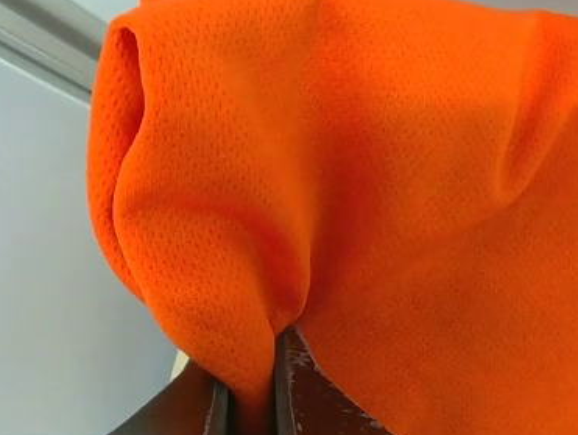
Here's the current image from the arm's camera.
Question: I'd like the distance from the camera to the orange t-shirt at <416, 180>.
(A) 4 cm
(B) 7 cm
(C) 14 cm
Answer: (C)

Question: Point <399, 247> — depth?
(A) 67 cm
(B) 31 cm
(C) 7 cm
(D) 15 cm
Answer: (D)

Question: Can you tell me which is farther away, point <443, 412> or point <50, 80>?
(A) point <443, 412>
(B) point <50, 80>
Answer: (B)

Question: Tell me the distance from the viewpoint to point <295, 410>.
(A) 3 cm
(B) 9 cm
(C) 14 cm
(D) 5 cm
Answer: (B)

